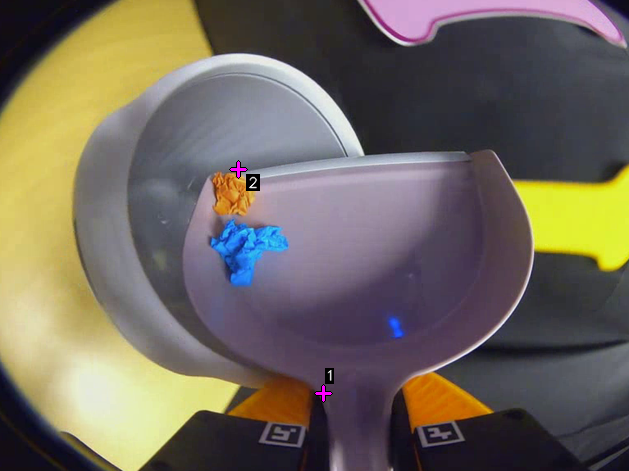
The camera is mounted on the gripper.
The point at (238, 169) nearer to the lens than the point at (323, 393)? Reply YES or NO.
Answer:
NO
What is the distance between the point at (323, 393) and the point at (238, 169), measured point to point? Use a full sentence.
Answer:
In the real scene, the point at (323, 393) and the point at (238, 169) are separated by 186 mm, point to point.
